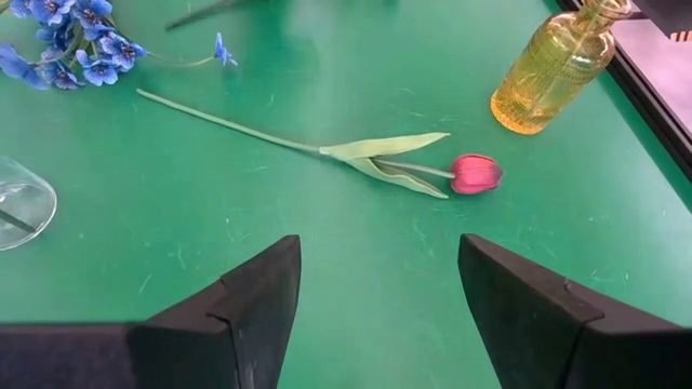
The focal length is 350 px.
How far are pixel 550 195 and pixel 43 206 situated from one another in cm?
42.5

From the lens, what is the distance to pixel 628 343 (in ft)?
0.164

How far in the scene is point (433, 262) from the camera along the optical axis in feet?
0.922

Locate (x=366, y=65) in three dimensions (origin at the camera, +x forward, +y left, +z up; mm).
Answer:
(375, -25, 139)

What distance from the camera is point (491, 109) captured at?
0.370 meters

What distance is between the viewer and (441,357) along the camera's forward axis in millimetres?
249

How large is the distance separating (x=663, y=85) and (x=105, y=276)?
63.9cm

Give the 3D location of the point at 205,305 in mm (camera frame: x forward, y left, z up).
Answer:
(63, 24, -20)

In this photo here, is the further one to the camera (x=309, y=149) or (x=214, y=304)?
(x=309, y=149)

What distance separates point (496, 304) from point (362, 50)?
354mm

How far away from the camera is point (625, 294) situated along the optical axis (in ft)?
0.956

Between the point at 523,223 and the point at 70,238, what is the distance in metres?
0.364

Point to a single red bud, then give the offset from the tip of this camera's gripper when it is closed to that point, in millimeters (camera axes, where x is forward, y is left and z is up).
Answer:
(475, 172), offset (185, -101, 37)

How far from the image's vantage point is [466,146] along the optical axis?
34.2 centimetres

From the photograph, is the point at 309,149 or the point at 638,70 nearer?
the point at 309,149

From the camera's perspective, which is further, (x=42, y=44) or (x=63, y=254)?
(x=42, y=44)

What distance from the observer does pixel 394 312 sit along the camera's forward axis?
259 mm

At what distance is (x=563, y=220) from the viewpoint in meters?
0.317
